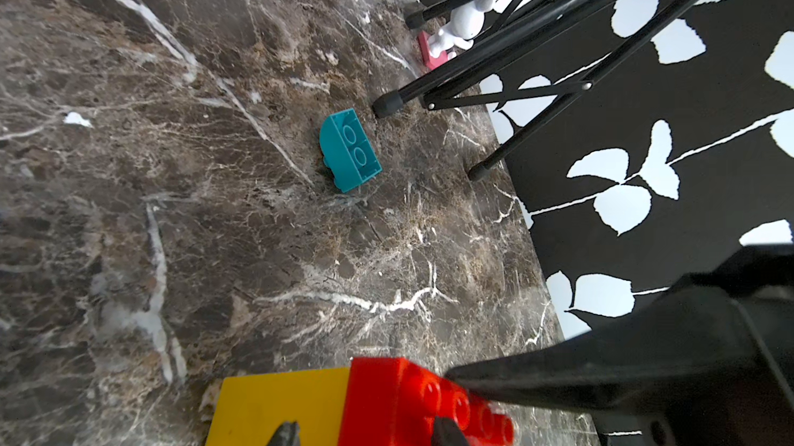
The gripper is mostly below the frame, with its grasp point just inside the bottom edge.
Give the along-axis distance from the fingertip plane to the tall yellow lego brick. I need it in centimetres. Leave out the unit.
2.8
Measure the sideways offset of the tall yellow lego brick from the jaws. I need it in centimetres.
left by 3.5
